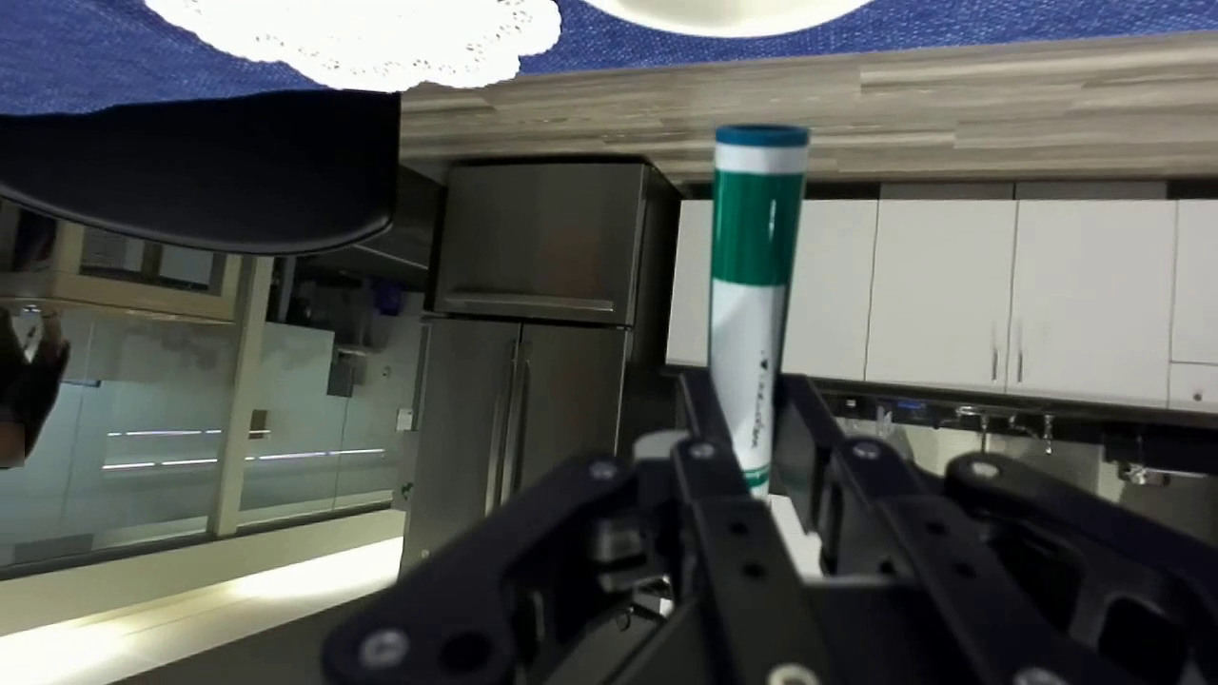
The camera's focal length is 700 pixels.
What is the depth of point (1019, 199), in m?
2.706
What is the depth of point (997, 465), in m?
0.120
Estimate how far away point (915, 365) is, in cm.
278.1
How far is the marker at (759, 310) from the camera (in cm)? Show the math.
Real size ≈ 1.7 cm
Endpoints: (709, 308), (787, 312)
Size in the image = √((787 - 709)² + (312 - 308)²) = 78 px
Depth = focal length · real size / size in the image = 700 · 1.7 / 78 = 15.3 cm
